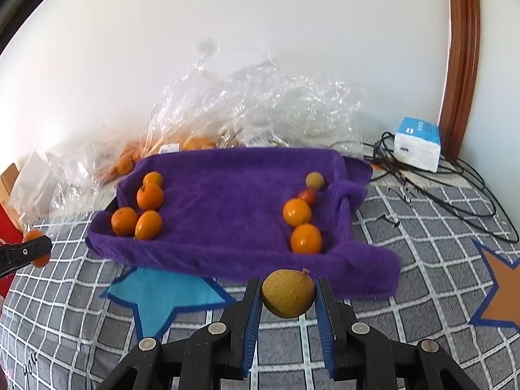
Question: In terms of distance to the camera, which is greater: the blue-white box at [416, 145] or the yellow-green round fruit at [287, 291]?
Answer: The blue-white box.

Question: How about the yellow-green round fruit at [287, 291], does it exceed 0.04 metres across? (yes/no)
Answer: No.

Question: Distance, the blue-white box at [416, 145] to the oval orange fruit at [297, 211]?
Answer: About 0.27 metres.

